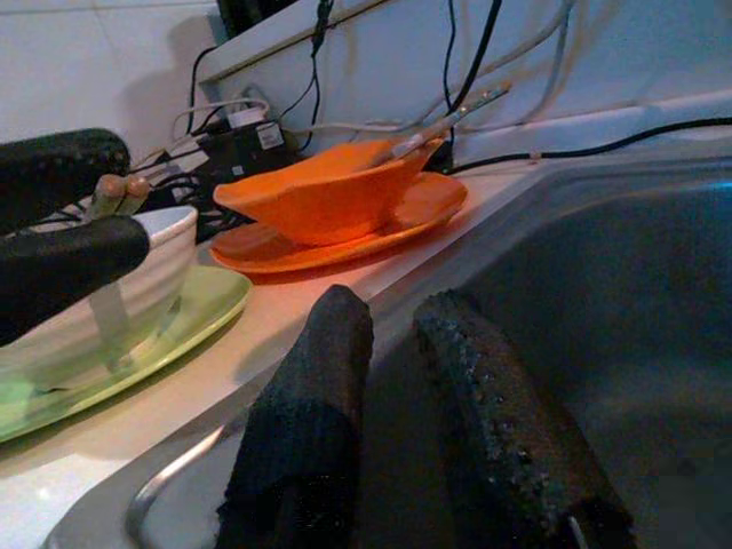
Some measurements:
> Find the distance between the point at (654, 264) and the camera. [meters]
About 0.300 m.
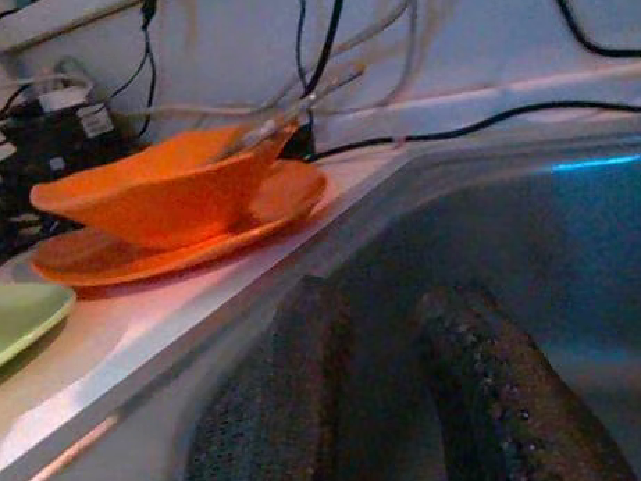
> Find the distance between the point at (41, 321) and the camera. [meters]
About 0.316 m.
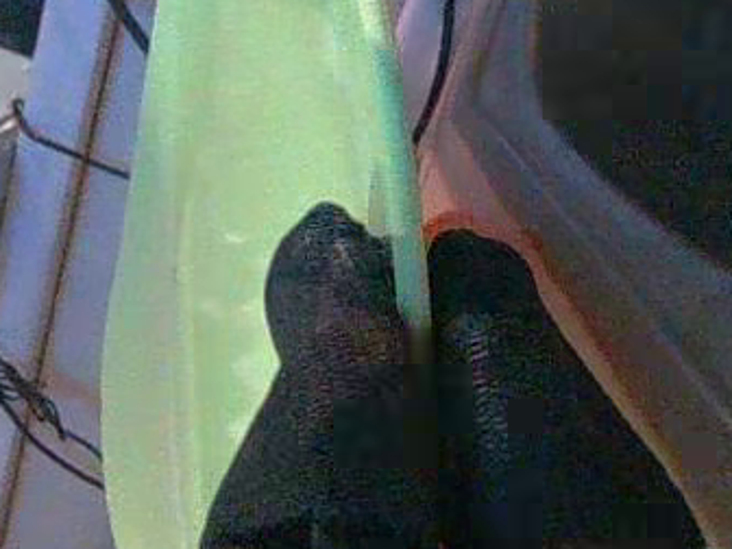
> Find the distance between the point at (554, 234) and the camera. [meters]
About 0.288 m.
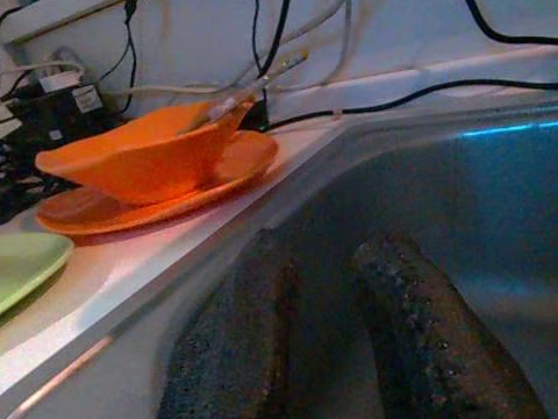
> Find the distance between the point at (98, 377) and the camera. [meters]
About 0.202 m.
